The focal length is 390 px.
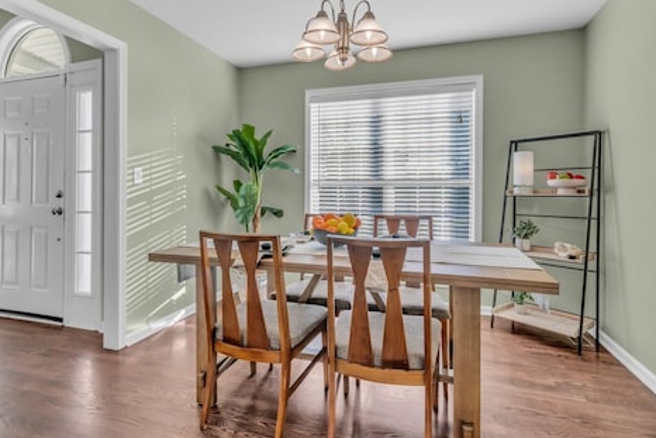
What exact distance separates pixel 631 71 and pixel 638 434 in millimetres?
2117

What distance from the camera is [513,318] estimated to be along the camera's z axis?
10.5 ft

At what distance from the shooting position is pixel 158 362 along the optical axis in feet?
8.86

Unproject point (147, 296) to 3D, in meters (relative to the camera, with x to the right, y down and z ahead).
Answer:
(-1.45, 0.61, 3.18)

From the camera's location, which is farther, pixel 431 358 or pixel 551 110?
pixel 551 110

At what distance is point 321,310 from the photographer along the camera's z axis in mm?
2121

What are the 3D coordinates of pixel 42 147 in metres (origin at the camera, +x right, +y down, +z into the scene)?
(-2.47, -0.63, 3.31)

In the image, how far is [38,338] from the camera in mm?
3088

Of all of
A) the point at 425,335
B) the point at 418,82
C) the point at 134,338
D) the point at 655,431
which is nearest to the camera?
the point at 425,335

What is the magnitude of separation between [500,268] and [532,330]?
6.38 feet

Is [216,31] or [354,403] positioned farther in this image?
[216,31]

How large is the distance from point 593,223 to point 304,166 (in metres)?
2.67

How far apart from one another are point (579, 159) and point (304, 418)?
3.06m

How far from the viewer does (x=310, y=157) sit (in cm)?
421

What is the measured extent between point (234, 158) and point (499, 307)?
2794 millimetres

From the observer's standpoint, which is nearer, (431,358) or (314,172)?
(431,358)

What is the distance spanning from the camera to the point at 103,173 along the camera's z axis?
9.64ft

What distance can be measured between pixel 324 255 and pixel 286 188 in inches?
95.1

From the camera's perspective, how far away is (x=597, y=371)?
2633mm

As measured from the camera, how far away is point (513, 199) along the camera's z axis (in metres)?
3.48

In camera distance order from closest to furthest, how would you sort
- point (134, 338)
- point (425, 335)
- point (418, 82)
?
point (425, 335)
point (134, 338)
point (418, 82)

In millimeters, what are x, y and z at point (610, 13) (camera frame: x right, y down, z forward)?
(2069, -1514, 2783)

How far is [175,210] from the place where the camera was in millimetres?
3431
